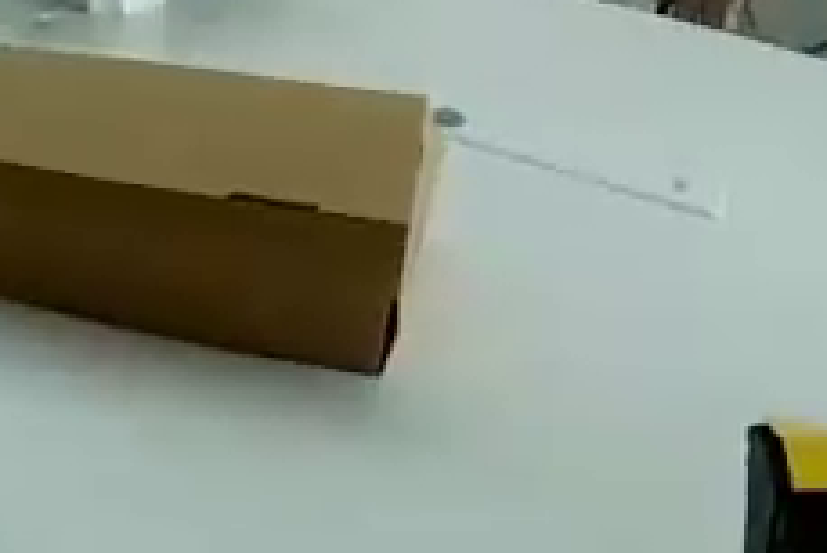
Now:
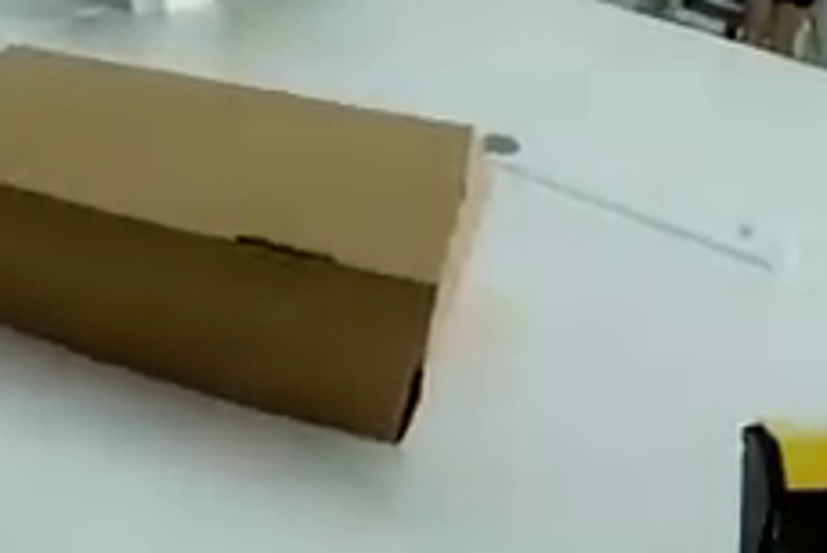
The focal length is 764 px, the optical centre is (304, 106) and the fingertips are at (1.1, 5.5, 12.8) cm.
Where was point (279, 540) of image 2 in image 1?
[280, 466]
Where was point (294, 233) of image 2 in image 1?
[280, 189]
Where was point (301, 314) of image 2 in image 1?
[284, 266]
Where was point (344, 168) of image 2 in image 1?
[318, 136]
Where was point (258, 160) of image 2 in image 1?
[240, 133]
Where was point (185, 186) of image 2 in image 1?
[175, 156]
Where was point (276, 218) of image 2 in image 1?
[261, 179]
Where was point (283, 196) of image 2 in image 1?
[266, 160]
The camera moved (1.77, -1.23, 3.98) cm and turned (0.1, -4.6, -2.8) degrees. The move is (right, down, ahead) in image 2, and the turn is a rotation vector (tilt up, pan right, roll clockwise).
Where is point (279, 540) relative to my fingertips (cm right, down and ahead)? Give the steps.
Same point in image 1: (280, 466)
Lens distortion: too large to triangulate
Estimated depth ≈ 25.7 cm
Right of the camera ≈ -1.0 cm
Down from the camera ≈ 16.5 cm
From the fingertips = (right, down, depth) − fingertips = (-1.0, 16.5, 25.7) − (1.1, 5.5, 12.8) = (-2.1, 11.0, 12.9) cm
Would the fingertips close on that exact spot? no
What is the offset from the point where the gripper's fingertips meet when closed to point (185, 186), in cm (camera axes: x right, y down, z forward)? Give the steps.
Same point in image 1: (175, 156)
Lens distortion: small
Without the rotation = (175, 156) rotated by (-0.1, 4.6, 2.8) degrees = (235, 152)
Disparity in x = 235 − 185 = 50 px
Pixels from centre = 235 − 304 = -69 px
Depth = (focal length × move right − pixels from centre × move ahead) ÷ disparity = (764 × 1.77 − (-69) × 3.98) ÷ 50 = (1352.28 − (-274.62)) ÷ 50 = 1626.9 ÷ 50 = 32.5 cm
Right of the camera = (x − centre x) × depth ÷ focal length = (185 − 304) × 32.5 ÷ 764 = -5.1 cm
Down from the camera = (y − centre y) × depth ÷ focal length = (186 − 106) × 32.5 ÷ 764 = 3.4 cm
From the fingertips = (right, down, depth) − fingertips = (-5.1, 3.4, 32.5) − (1.1, 5.5, 12.8) = (-6.2, -2.1, 19.7) cm
Would the fingertips close on that exact spot? no
